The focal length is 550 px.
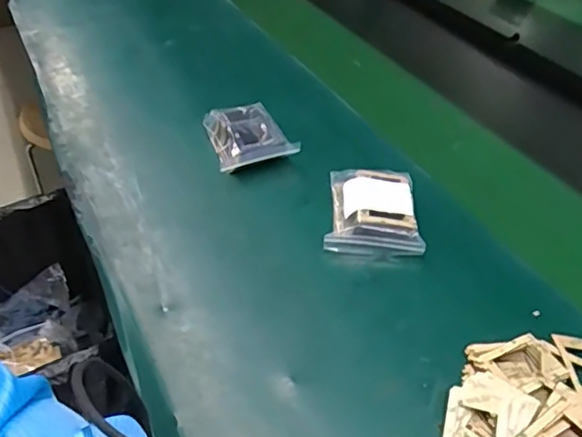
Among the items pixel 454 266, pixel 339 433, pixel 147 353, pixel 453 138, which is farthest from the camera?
pixel 453 138

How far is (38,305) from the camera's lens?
33.24 inches

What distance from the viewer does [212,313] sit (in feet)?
1.531

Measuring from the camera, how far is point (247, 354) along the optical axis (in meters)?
0.435

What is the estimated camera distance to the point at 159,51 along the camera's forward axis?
0.800 metres

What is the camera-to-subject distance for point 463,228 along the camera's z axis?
540mm

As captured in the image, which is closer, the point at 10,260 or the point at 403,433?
the point at 403,433

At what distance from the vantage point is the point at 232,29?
0.865 metres

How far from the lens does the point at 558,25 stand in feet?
3.440

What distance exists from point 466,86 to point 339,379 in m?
0.801

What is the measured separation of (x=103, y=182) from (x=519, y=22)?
0.826 meters

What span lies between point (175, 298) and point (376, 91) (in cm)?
36.2

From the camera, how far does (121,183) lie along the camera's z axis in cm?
58.9

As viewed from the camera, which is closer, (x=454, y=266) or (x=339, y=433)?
(x=339, y=433)

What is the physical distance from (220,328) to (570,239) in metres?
0.428

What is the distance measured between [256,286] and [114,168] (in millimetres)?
237

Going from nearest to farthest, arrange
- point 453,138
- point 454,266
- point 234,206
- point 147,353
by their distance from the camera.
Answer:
1. point 147,353
2. point 454,266
3. point 234,206
4. point 453,138

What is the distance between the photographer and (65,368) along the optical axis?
1.935ft

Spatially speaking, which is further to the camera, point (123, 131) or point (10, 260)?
point (10, 260)

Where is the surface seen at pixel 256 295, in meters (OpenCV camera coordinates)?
(-0.030, 0.067, 0.475)

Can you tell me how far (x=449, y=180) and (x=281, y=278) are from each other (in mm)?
272

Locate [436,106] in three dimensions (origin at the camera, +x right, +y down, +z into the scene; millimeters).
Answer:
(166, -128, 636)

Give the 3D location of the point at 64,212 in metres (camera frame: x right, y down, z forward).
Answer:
(-0.328, -0.009, 0.791)
